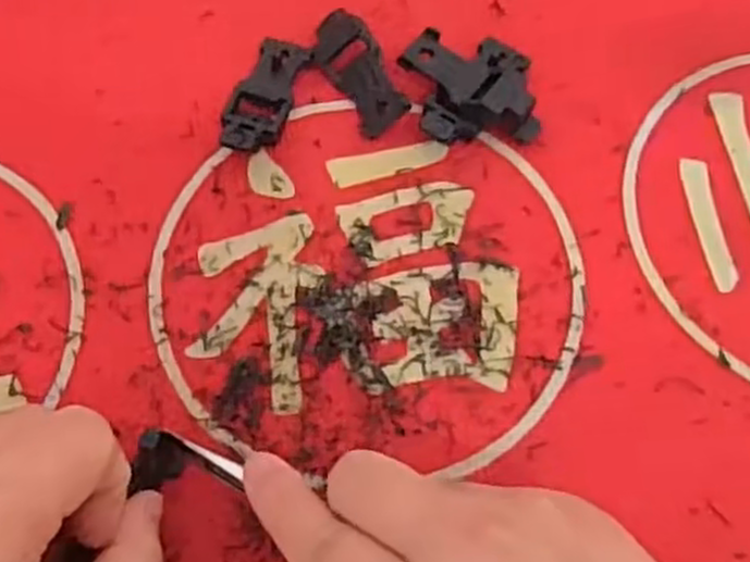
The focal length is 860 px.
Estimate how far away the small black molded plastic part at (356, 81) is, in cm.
32.0
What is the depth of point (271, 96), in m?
0.309
